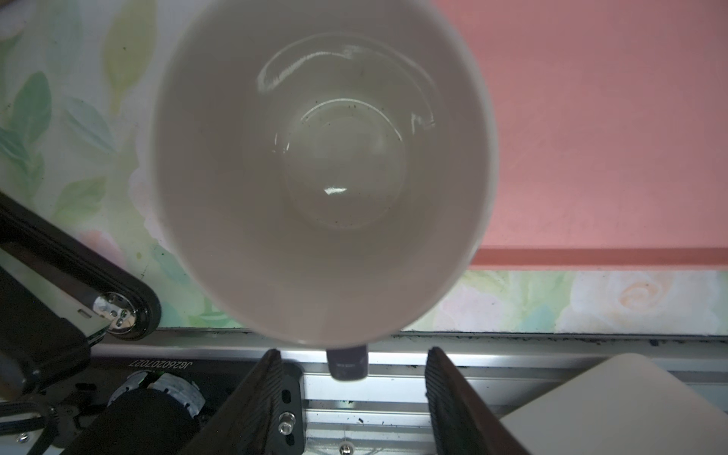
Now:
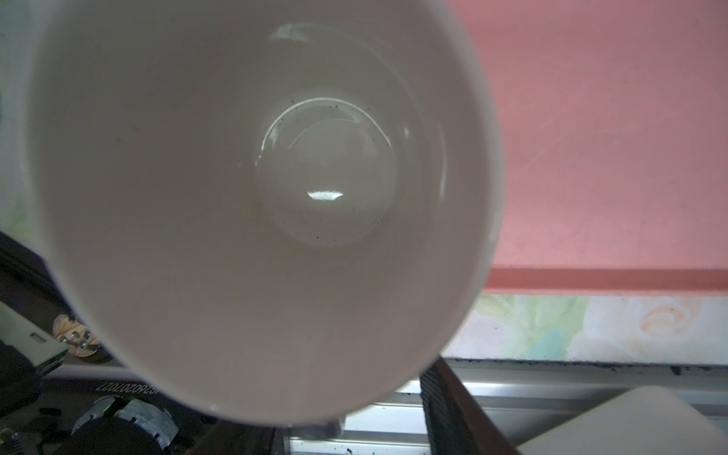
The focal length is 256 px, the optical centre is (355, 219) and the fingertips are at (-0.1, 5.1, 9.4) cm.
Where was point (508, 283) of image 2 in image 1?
[503, 261]
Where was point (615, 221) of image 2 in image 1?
[596, 206]
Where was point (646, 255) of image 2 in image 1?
[624, 236]
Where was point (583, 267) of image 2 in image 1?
[569, 247]
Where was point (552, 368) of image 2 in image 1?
[543, 342]
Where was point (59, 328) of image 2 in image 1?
[99, 307]
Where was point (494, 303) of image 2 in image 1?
[491, 281]
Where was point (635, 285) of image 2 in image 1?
[614, 262]
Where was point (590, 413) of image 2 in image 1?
[575, 380]
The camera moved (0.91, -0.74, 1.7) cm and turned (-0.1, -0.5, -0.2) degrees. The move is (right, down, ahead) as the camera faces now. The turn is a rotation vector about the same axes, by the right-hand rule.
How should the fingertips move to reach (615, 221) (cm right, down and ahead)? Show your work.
Match in image 1: (596, 206)
Lens distortion: small
Without the rotation = (596, 206) rotated by (0.1, 0.5, 0.2) degrees = (600, 206)
Disparity in x = 600 - 615 = -15 px
Pixels from centre = 600 - 355 = 245 px
Depth = (focal length * move right - pixels from centre * move ahead) / disparity = (256 * 0.91 - 245 * 1.7) / (-15) = (232.96 - 416.5) / (-15) = -183.54 / (-15) = 12.2 cm
Right of the camera = (x - centre x) * depth / focal length = (615 - 355) * 12.2 / 256 = 12.4 cm
Down from the camera = (y - centre y) * depth / focal length = (221 - 219) * 12.2 / 256 = 0.1 cm
Offset = (right, down, depth) - fingertips = (12.4, 0.1, 12.2) - (-0.1, 5.1, 9.4) = (12.5, -5.0, 2.8) cm
Would the fingertips close on that exact spot? no
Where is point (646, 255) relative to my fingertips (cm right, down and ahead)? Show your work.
Match in image 1: (624, 236)
Lens distortion: small
Without the rotation = (624, 236) rotated by (0.1, 0.5, 0.2) degrees = (629, 237)
Disparity in y = 237 - 255 = -18 px
Pixels from centre = 237 - 219 = 18 px
Depth = (focal length * move down - pixels from centre * move ahead) / disparity = (256 * (-0.74) - 18 * 1.7) / (-18) = (-189.44 - 30.6) / (-18) = -220.04 / (-18) = 12.2 cm
Right of the camera = (x - centre x) * depth / focal length = (646 - 355) * 12.2 / 256 = 13.9 cm
Down from the camera = (y - centre y) * depth / focal length = (255 - 219) * 12.2 / 256 = 1.7 cm
Offset = (right, down, depth) - fingertips = (13.9, 1.7, 12.2) - (-0.1, 5.1, 9.4) = (14.0, -3.4, 2.8) cm
Would the fingertips close on that exact spot? no
